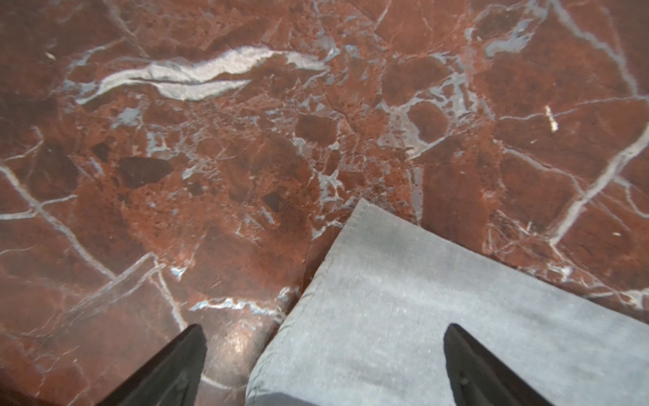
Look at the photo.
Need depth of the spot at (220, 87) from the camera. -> approx. 12 cm
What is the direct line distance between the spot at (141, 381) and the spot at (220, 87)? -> approx. 11 cm
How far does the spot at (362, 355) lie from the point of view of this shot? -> approx. 13 cm
